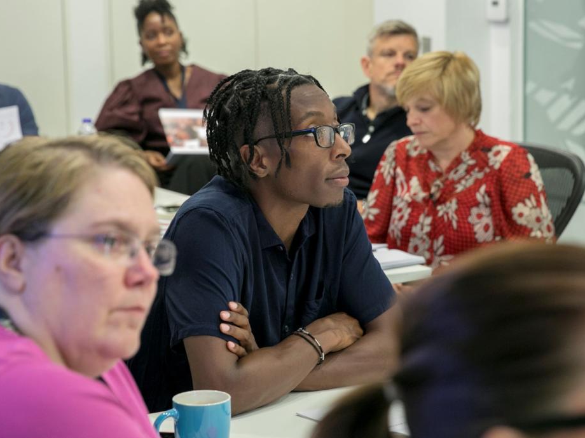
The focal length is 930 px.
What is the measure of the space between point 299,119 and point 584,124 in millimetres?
3385

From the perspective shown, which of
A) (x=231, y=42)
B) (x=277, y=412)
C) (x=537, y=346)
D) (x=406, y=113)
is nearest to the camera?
(x=537, y=346)

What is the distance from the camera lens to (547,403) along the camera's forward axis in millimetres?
575

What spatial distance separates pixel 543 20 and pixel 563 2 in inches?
6.2

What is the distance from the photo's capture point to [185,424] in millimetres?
1349

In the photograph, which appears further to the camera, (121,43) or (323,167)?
(121,43)

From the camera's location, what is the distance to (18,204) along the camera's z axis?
1.03 metres

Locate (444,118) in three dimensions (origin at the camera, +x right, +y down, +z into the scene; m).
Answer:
(0.50, -0.33, 3.07)

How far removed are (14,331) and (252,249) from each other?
84 centimetres

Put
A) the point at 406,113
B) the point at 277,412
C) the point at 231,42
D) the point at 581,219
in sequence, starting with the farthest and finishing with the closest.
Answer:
the point at 231,42
the point at 581,219
the point at 406,113
the point at 277,412

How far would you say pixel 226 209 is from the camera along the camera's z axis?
1808 mm

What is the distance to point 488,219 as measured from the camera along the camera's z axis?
2.98 m

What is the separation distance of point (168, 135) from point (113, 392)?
3.23m

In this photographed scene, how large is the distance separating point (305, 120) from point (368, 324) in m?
0.45

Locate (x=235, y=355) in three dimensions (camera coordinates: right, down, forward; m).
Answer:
(-0.10, 0.25, 1.69)

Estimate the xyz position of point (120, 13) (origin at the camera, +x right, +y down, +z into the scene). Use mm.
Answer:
(-1071, -1282, 5843)

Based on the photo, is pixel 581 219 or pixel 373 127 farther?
pixel 581 219

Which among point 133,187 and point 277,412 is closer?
point 133,187

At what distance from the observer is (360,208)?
10.4ft

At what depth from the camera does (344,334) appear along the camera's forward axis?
187 centimetres

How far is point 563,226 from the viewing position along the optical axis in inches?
124

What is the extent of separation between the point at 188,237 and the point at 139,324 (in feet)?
2.30

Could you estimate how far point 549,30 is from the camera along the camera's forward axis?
5.05 meters
